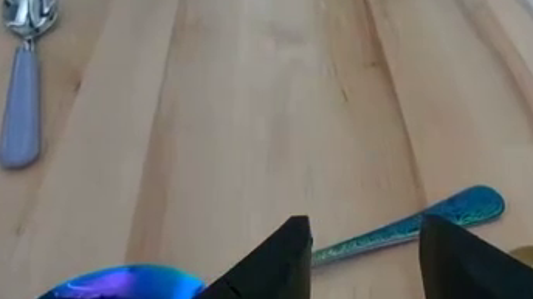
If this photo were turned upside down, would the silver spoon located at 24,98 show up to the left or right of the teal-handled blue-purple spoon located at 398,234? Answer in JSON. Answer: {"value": "right"}
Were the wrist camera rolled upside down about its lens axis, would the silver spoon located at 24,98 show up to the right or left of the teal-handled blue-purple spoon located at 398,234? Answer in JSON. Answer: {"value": "right"}
